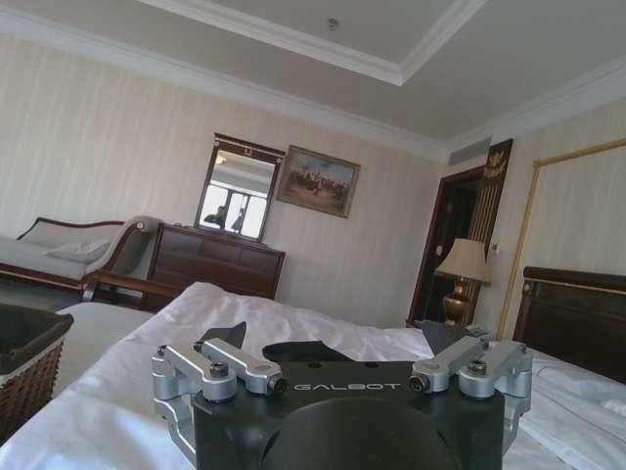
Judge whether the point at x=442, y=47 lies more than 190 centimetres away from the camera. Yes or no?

Yes.

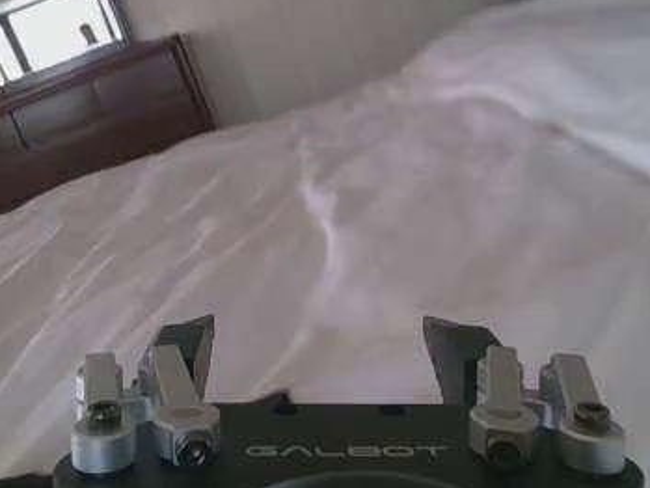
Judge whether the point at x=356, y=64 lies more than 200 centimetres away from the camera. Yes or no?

Yes.

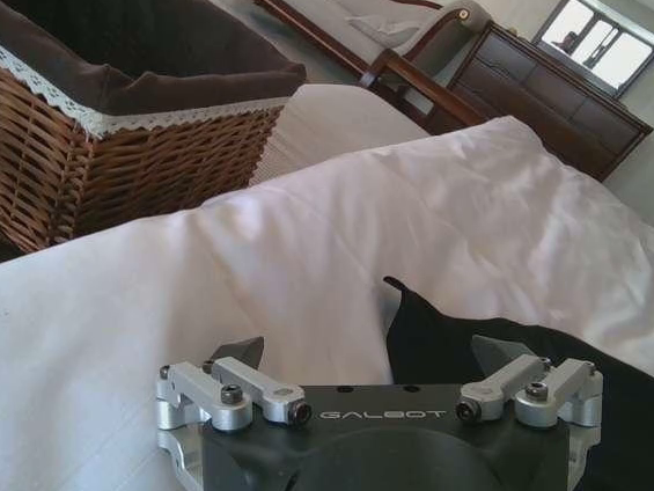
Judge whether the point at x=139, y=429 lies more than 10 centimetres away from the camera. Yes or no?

Yes.

